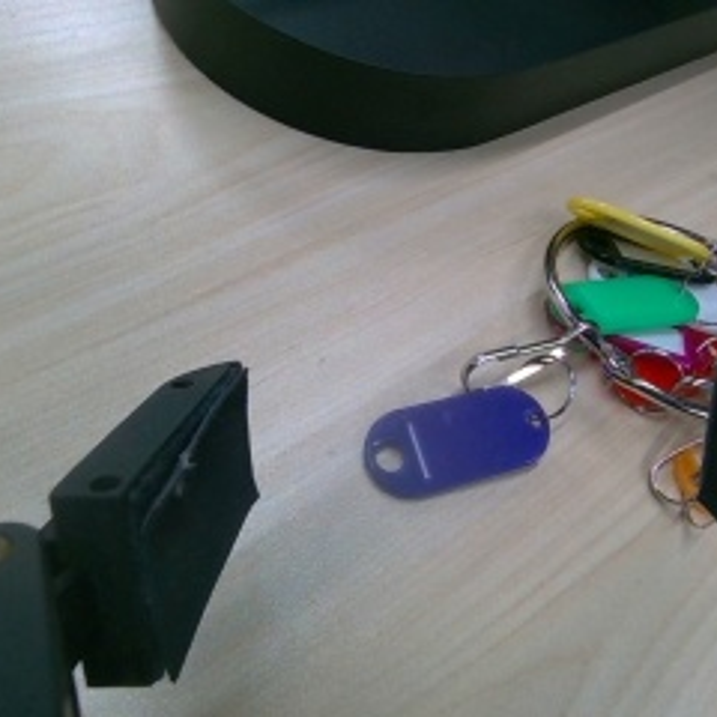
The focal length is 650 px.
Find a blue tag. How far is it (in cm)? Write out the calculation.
Position in the image: (443, 443)
Edges: (365, 465), (547, 419)
Size in pixels = √((547 − 365)² + (465 − 419)²) = 188 px
Actual size ≈ 4.8 cm
Depth = focal length × actual size / size in pixels = 650 × 4.8 / 188 = 16.6 cm
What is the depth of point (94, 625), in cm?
6.8
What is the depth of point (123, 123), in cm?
18.3
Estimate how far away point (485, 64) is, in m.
0.239
